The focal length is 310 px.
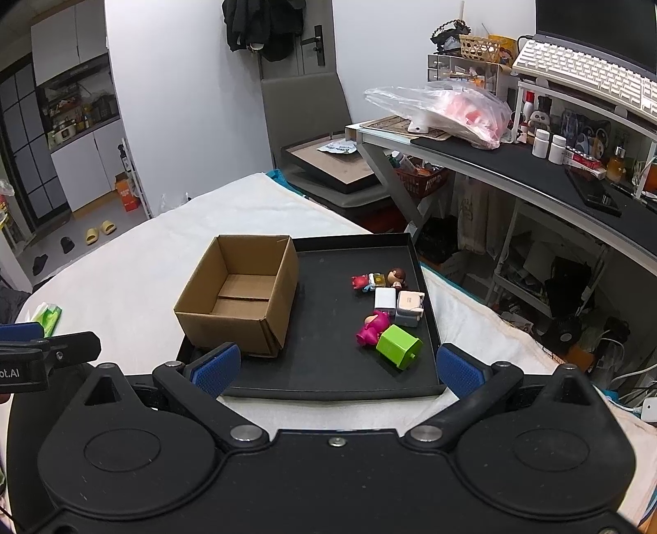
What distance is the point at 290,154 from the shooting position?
99.6 centimetres

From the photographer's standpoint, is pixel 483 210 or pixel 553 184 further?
pixel 483 210

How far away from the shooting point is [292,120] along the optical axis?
3.520 ft

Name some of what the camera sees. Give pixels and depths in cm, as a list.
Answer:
- empty cardboard box (242, 300): 54.4 cm
- cluttered desk (513, 156): 48.1 cm
- grey-white block (407, 320): 47.4 cm
- framed board (329, 160): 102.3 cm
- white block (385, 300): 51.0 cm
- black tray (329, 370): 43.4 cm

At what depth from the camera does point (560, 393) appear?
0.068 metres

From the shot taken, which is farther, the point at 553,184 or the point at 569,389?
the point at 553,184

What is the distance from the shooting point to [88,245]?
1660 mm

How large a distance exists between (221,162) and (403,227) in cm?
128.7

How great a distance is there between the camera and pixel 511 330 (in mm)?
441

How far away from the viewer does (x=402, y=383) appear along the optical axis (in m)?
0.410

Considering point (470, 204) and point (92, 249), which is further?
point (92, 249)

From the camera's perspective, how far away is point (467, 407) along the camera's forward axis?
0.212 ft

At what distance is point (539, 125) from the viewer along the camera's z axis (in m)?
0.517

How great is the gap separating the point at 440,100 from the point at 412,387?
0.518 meters

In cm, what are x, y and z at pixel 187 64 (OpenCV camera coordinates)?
(-85.9, -118.4, 129.8)

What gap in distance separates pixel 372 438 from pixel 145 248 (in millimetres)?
876

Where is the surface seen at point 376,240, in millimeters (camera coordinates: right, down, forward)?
(80, -65, 632)

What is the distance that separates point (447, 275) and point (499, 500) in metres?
1.054
